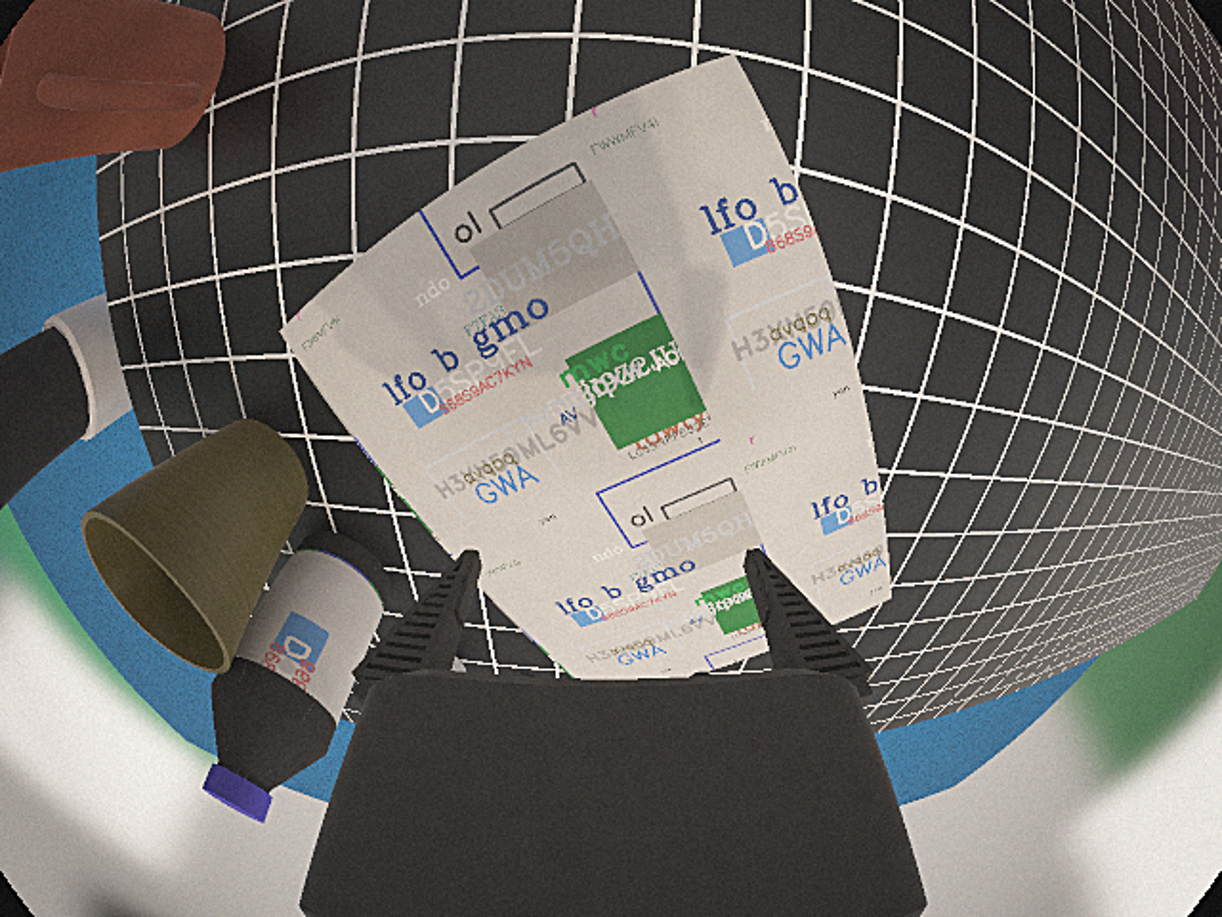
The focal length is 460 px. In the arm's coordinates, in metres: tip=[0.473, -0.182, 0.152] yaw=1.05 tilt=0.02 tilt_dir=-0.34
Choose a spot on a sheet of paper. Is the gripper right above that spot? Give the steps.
Sheet of paper: at (619, 383)
Where the gripper would land: (611, 467)
Offset right in the image ≈ 0.004 m
Offset up in the image ≈ 0.038 m
Image right, in the arm's axes = (cos(yaw), sin(yaw)) = (cos(1.05), sin(1.05)) = (0.498, 0.867)
Image up, in the arm's axes = (-sin(yaw), cos(yaw)) = (-0.867, 0.498)
Move = offset right * image right + offset up * image up = 0.004 * (0.498, 0.867) + 0.038 * (-0.867, 0.498) = (-0.031, 0.022) m
Goal = tip + move = (0.473, -0.182) + (-0.031, 0.022) = (0.442, -0.160) m
Length of the move = sqrt((-0.031)^2 + 0.022^2) = 0.038 m
Lined up (within 0.02 m)? 0.038 >= 0.02, so no
